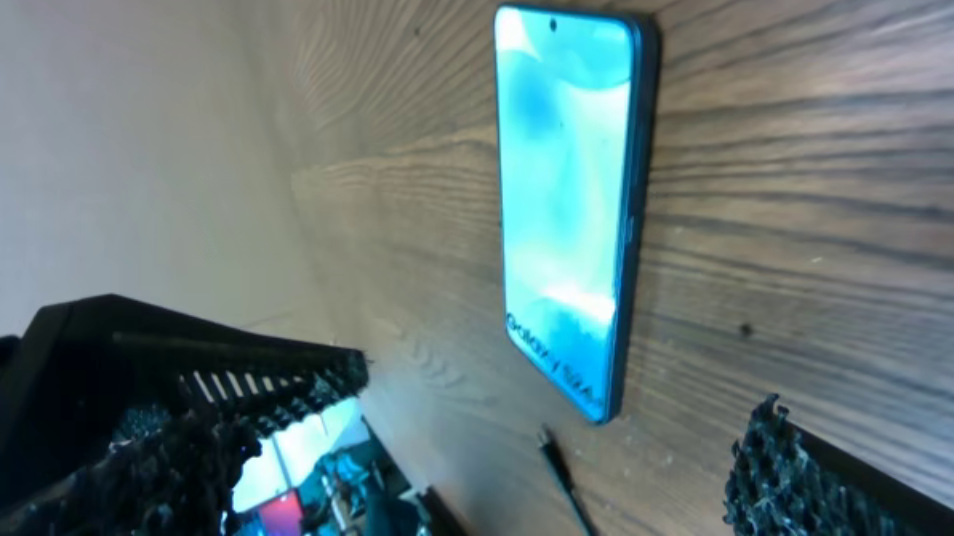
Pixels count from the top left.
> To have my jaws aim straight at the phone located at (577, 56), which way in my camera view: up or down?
Up.
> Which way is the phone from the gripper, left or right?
Right.
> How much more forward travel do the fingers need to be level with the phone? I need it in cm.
10.0 centimeters.
